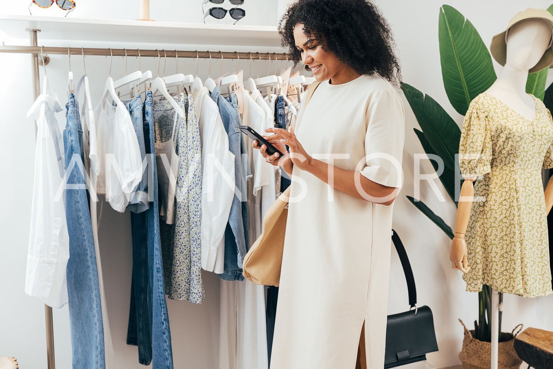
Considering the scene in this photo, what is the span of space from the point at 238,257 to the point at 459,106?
4.32 ft

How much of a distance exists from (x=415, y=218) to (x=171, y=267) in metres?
1.37

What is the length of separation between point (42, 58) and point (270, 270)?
112 centimetres

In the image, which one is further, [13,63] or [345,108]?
[13,63]

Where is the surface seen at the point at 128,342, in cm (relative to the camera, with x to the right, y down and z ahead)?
(-63, 67, 171)

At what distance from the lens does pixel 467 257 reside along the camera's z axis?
1751mm

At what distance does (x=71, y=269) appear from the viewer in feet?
4.39

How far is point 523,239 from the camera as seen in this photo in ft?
5.34

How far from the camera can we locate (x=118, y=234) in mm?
1783

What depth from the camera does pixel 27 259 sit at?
1245 millimetres

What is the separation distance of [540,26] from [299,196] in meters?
1.21

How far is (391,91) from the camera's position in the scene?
1.03m

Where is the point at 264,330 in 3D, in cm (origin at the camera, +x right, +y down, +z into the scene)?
(-5, 57, 156)

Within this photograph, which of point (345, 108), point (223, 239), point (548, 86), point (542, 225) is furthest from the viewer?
point (548, 86)

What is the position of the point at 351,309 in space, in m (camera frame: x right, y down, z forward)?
(0.20, 0.33, 1.05)

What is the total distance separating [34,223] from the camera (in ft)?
4.12

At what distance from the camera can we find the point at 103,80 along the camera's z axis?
5.68 feet

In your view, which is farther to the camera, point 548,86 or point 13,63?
point 548,86

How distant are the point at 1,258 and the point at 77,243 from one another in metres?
0.64

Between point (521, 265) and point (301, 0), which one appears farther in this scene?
point (521, 265)

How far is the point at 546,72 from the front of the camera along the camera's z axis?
6.29ft

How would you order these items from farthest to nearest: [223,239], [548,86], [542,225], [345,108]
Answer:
[548,86], [542,225], [223,239], [345,108]

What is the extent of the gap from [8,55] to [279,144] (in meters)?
1.28
